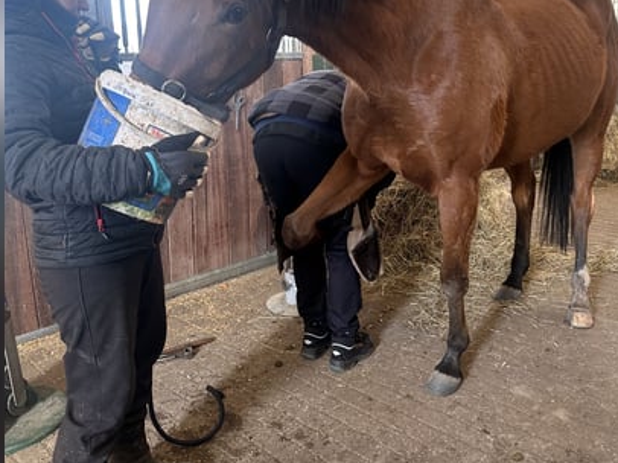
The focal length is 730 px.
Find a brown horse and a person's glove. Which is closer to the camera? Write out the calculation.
Brown horse: at (399, 64), depth: about 253.7 cm
Person's glove: at (175, 165), depth: about 155.7 cm
Depths: 155.7 < 253.7
Closer to the camera: person's glove
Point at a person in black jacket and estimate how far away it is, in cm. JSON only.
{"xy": [87, 239], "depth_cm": 174.9}
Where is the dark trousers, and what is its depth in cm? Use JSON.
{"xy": [102, 370], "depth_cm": 180.4}
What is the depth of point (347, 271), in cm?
298.7
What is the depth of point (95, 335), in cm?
178.8
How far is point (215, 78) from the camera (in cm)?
181.7
